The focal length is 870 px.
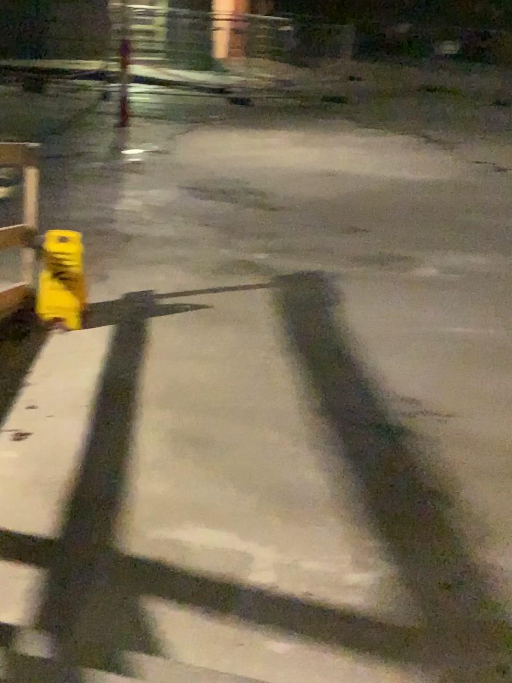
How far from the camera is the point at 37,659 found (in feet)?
8.33

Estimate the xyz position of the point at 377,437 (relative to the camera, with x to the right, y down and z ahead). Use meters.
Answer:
(0.65, 0.52, 4.72)

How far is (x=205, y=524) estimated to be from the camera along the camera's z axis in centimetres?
389

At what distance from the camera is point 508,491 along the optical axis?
14.2ft

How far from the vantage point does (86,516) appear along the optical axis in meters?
3.86

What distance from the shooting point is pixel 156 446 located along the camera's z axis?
4.47 meters

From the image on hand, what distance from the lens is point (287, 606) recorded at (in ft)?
11.2

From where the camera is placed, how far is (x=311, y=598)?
136 inches

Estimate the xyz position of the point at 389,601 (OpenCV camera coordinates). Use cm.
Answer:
(53, 103, 348)

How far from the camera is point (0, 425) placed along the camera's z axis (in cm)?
451

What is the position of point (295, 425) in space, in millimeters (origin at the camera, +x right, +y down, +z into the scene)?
(215, 464, 4778)

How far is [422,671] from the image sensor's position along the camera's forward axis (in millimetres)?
3097
